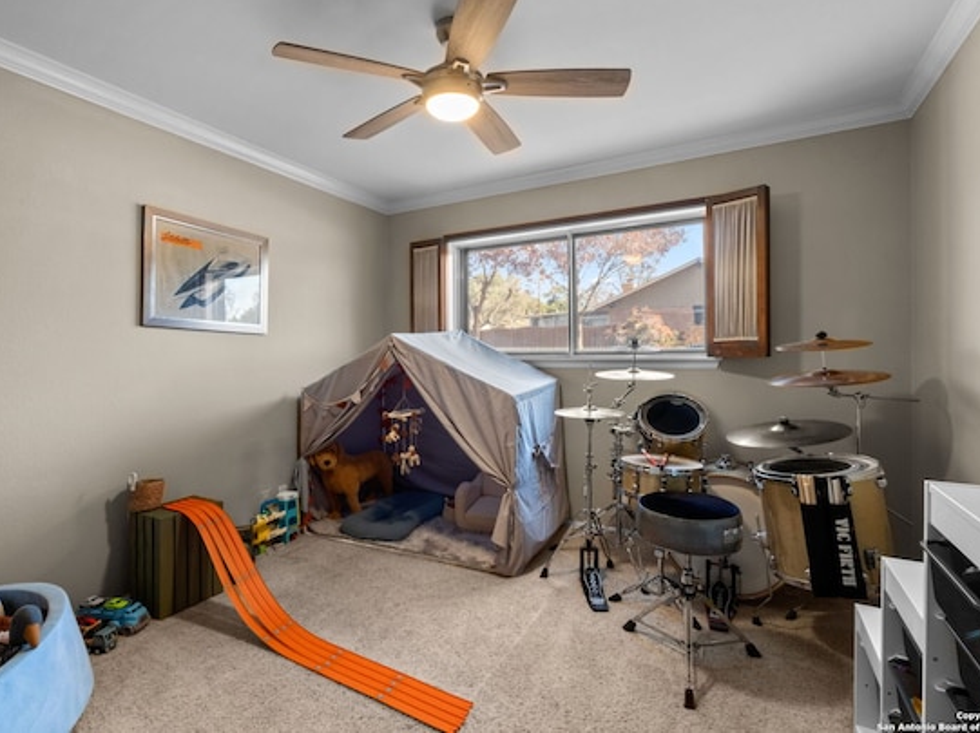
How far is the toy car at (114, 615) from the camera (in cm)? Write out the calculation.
Endpoints: (87, 599), (147, 625)
True size ~ 32.0 cm
Size in pixels = sqrt((147 - 87)**2 + (625 - 599)**2) = 65 px
Focal length ~ 490 px
Depth = focal length * true size / size in pixels = 490 * 32.0 / 65 = 241.2 cm
